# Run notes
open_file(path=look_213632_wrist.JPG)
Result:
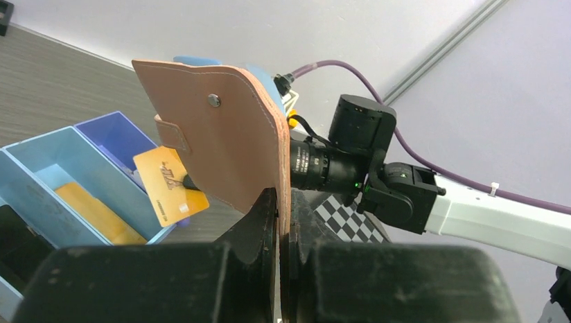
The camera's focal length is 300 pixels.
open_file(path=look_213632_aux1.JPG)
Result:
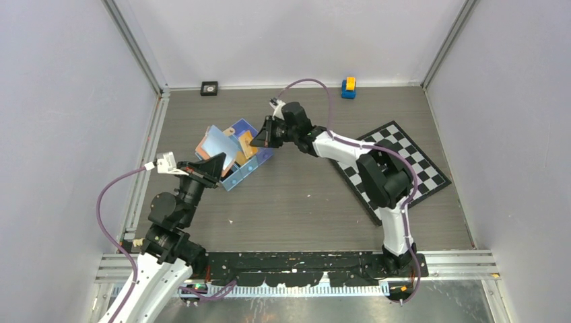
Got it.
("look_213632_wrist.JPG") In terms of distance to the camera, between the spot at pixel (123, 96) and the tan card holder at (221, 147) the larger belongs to the spot at pixel (123, 96).
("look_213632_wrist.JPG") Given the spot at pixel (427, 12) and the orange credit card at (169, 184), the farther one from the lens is the spot at pixel (427, 12).
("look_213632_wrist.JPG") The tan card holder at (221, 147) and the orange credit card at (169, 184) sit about 19 cm from each other.
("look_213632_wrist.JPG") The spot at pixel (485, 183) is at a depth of 75 cm.
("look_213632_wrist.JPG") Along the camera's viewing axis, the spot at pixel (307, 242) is 8 cm out.
